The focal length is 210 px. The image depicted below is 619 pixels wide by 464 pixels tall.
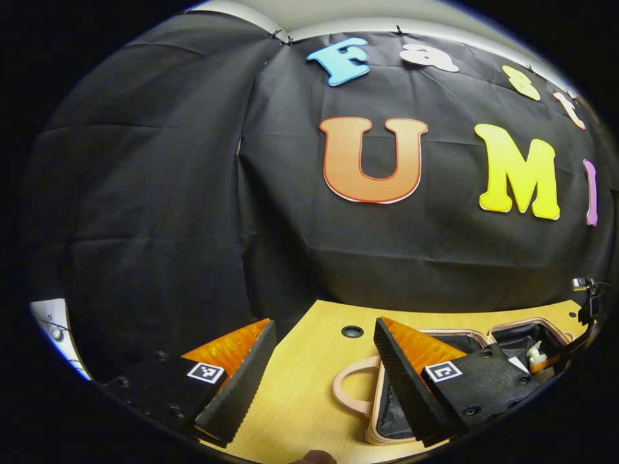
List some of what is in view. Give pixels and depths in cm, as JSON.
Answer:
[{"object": "suitcase handle", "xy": [351, 386], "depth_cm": 23.6}]

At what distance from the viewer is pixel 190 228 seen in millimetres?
468

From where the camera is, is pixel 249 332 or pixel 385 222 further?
pixel 385 222

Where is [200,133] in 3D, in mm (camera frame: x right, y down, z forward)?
(-310, -307, 445)

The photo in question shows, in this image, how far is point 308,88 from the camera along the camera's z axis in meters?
0.54

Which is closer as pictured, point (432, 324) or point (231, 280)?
point (432, 324)

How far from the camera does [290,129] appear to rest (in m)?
0.54

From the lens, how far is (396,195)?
0.47 metres

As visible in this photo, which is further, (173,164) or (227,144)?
(227,144)

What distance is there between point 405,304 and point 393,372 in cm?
49.1

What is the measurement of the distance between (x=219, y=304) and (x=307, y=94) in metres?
0.80

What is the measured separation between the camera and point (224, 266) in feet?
1.77

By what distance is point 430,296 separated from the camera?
460 mm

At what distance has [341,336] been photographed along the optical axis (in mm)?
393

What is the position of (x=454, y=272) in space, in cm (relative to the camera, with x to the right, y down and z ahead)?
(37.5, 12.0, 42.8)

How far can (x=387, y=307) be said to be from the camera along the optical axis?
20.19 inches

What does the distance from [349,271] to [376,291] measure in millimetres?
100

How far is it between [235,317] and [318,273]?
1.038 feet
